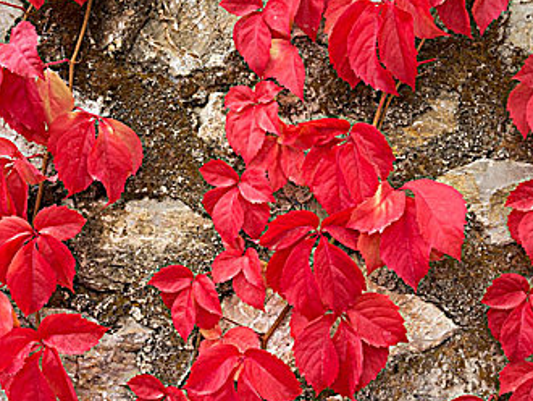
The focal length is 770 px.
If you stretched a string from the red leaf near (406, 246) straight to the vine stem near (78, 41), how long would it be? Measure in inches. Answer in JSON.
Answer: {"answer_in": 17.8}
distance from camera to the rough stone near (139, 241)? Measure in inches. Answer in JSON.
Answer: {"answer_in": 36.9}
Need depth of the red leaf near (406, 246) from the camera. Measure in inches. Answer in JSON.
Answer: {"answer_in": 33.4}
What is the depth value of the vine stem near (78, 41)? Measure in inches. Answer in JSON.
Answer: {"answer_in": 36.2}
Not the pixel distance, the real one: how far is the rough stone near (139, 241) from pixel (44, 236)? Measure in inches. Answer in JSON.
Answer: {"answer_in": 4.6}
How far is pixel (207, 20) from pixel (79, 26)? Measure in inches. Answer in JSON.
Answer: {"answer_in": 6.0}
For this image, determine the depth of pixel (79, 26). Measure in inches. Answer in JSON.
Answer: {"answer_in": 36.3}
How far back from the lens is pixel (207, 20)? Measure in inches. Answer in JSON.
Answer: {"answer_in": 36.7}
